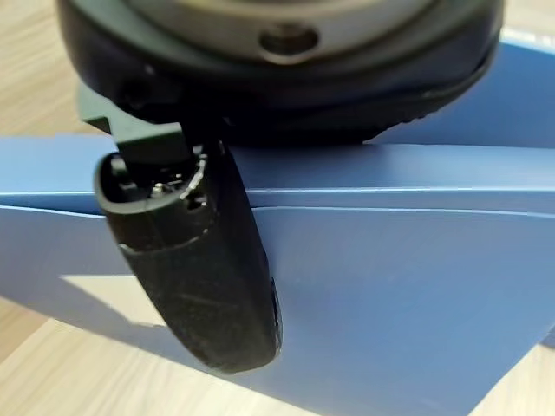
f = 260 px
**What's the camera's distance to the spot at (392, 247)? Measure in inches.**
3.4 inches

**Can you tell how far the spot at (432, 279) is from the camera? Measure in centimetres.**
9.1 centimetres

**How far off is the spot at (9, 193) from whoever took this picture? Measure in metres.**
0.099 metres

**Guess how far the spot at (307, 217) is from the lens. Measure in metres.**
0.082 metres

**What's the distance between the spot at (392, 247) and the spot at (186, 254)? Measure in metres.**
0.064 metres

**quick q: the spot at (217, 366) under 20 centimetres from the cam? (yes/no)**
yes

